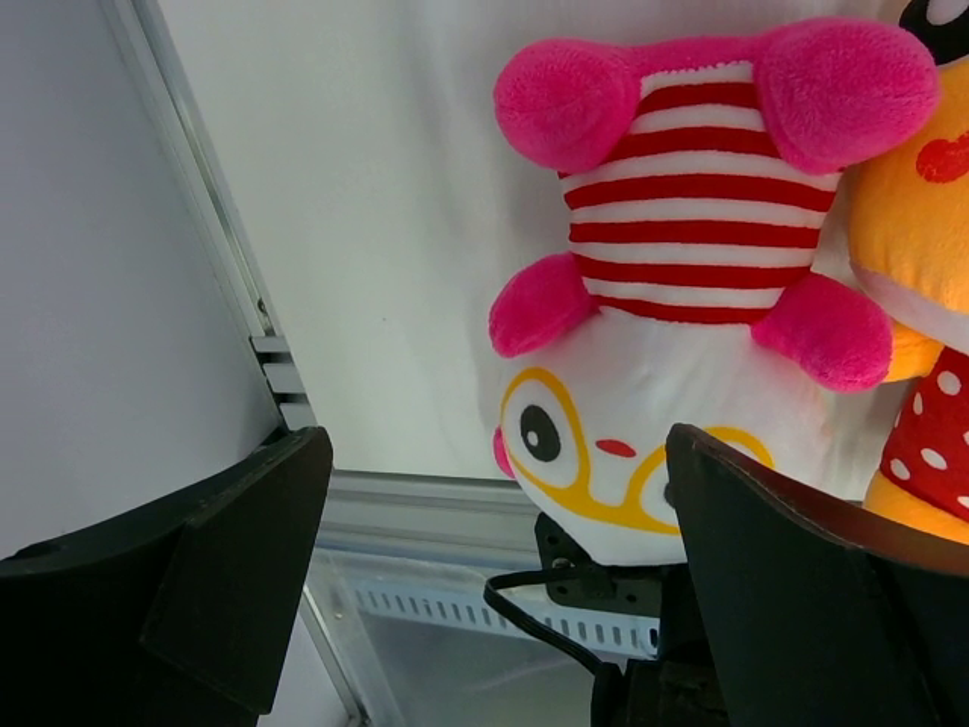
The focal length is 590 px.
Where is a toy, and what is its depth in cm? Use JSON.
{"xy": [698, 152], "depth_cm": 16.5}
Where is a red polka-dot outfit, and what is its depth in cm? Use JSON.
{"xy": [927, 450], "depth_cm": 20.4}
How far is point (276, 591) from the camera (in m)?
0.114
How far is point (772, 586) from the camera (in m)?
0.091
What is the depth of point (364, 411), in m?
0.337
